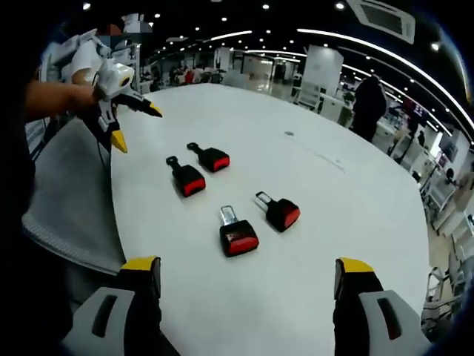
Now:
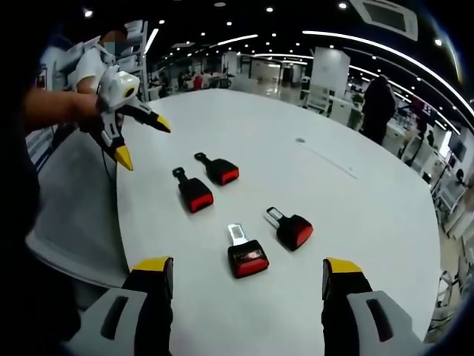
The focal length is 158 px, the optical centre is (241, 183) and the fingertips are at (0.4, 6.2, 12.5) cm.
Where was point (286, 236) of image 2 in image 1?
[275, 219]
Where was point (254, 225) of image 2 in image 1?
[244, 207]
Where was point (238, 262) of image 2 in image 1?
[229, 241]
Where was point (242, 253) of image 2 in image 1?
[233, 232]
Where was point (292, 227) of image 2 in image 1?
[281, 209]
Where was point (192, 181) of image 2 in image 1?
[185, 168]
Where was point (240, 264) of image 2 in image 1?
[231, 242]
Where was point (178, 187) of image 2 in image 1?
[171, 173]
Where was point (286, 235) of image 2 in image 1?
[275, 218]
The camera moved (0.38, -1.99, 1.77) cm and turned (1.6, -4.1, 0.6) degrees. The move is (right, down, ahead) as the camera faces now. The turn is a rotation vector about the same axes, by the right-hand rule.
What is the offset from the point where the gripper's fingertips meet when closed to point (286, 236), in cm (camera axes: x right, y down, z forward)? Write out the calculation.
Match in image 1: (275, 219)
Lens distortion: too large to triangulate
Depth: about 23.3 cm
Right of the camera: about 7.2 cm
Down from the camera: about 8.5 cm
From the fingertips = (right, down, depth) - fingertips = (7.2, 8.5, 23.3) - (0.4, 6.2, 12.5) = (6.8, 2.3, 10.8) cm
Between the fingers? no
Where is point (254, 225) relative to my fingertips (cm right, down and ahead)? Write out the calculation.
Match in image 1: (244, 207)
Lens distortion: too large to triangulate
Depth: about 27.2 cm
Right of the camera: about 2.2 cm
Down from the camera: about 7.4 cm
From the fingertips = (right, down, depth) - fingertips = (2.2, 7.4, 27.2) - (0.4, 6.2, 12.5) = (1.8, 1.2, 14.7) cm
Between the fingers? no
